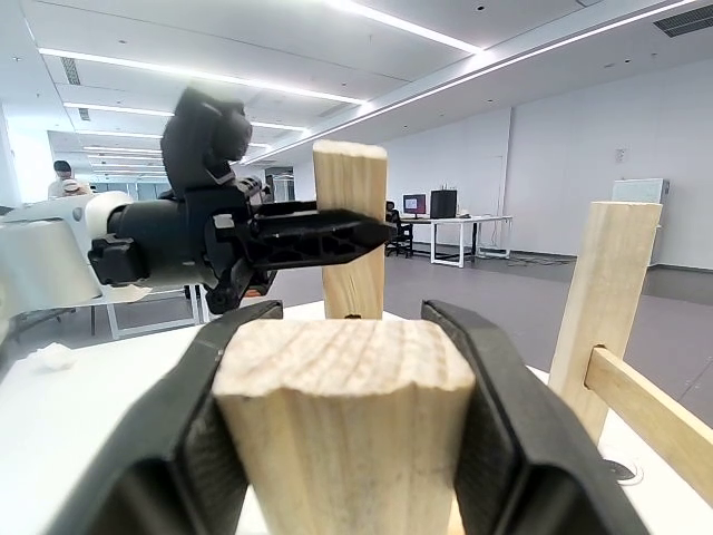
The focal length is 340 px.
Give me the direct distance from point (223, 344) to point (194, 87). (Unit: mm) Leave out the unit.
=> 132
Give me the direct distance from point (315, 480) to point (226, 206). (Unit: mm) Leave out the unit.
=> 138
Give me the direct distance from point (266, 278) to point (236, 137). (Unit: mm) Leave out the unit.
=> 73
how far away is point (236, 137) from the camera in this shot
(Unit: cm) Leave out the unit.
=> 16.4
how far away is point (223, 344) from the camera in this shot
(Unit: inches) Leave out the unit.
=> 2.8
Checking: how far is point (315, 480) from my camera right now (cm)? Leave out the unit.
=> 6.8
